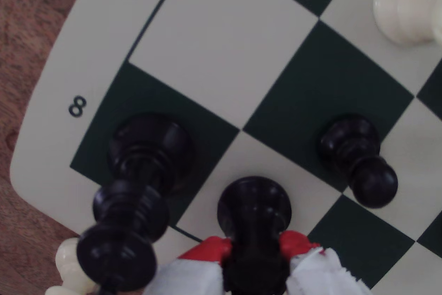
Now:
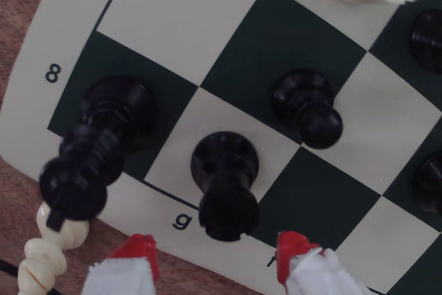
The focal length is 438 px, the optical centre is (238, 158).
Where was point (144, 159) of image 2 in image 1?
[179, 204]
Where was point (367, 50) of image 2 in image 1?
[415, 96]
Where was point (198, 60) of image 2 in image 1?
[241, 102]
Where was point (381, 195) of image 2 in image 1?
[415, 241]
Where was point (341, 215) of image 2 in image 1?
[375, 261]
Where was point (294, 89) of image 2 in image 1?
[343, 137]
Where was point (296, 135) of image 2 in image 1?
[340, 184]
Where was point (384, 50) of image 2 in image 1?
[430, 95]
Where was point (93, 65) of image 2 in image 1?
[123, 100]
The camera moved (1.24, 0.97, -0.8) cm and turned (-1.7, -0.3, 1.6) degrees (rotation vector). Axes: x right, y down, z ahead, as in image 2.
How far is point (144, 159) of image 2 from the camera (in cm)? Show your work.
In image 1: (179, 204)
Lens distortion: small
Without the rotation = (179, 204) rotated by (1.7, 0.3, -1.6) degrees = (183, 192)
Parallax in x = 183 − 144 = 39 px
Pixels from centre = 183 − 238 = -55 px
Depth = (focal length × move right − pixels from centre × move ahead) / parallax = (438 × 1.24 − (-55) × (-0.8)) / 39 = (543.12 − 44) / 39 = 499.12 / 39 = 12.8 cm
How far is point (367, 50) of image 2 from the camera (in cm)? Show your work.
In image 1: (415, 96)
Lens distortion: too large to triangulate
Estimated depth ≈ 12.3 cm
